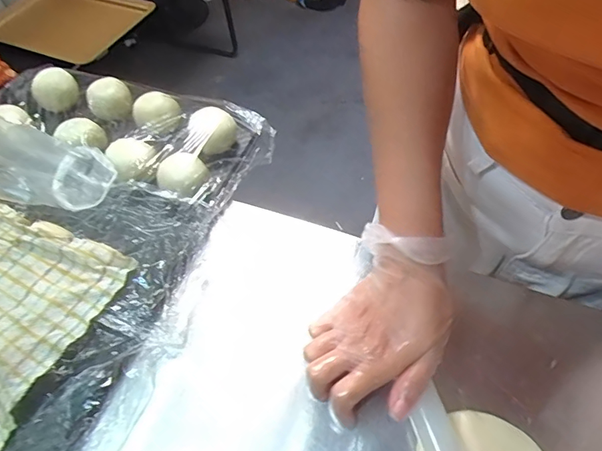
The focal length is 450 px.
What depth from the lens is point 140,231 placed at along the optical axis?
41.8cm

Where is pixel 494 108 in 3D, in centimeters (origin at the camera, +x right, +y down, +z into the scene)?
(14.7, -9.0, 34.4)

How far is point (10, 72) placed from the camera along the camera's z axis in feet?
4.992

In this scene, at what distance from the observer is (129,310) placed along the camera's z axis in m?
0.385

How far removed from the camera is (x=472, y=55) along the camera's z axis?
37.3 cm

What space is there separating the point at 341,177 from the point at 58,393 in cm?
134.7

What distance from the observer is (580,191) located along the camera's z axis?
30.9 cm

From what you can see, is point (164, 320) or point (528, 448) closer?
point (528, 448)

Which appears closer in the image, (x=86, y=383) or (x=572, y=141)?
(x=572, y=141)

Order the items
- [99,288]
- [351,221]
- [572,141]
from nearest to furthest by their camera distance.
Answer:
[572,141] → [99,288] → [351,221]

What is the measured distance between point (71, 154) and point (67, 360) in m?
0.208

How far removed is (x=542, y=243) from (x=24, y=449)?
1.416 feet

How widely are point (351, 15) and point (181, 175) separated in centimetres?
213.7

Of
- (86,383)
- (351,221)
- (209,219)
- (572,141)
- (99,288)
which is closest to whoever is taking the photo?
(572,141)

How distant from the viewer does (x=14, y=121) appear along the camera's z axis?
1.673 feet

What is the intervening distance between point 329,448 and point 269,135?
0.329m

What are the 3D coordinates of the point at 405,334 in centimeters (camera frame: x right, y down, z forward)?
(7.4, 7.8, 32.0)

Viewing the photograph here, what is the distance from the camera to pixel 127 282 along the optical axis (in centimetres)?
39.0

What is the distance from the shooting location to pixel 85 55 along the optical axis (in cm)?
147.3

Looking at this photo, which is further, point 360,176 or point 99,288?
point 360,176

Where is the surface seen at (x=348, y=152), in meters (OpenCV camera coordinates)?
(0.176, -0.271, 1.675)

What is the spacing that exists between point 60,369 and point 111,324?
0.161 ft

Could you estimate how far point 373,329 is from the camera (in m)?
0.332
